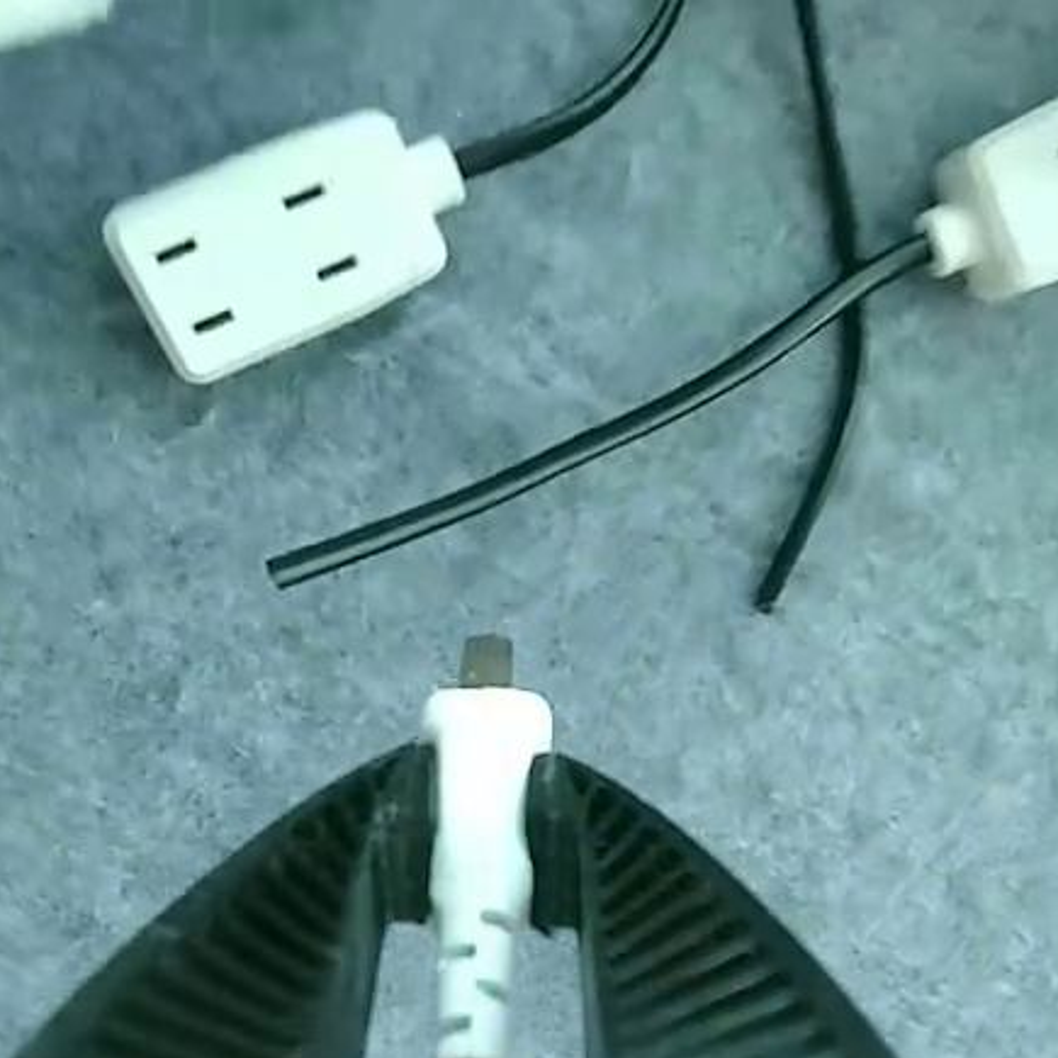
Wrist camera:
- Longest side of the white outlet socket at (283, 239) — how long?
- 2.1in
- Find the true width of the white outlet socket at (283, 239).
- 1.2in
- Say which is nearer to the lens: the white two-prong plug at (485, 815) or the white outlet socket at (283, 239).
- the white two-prong plug
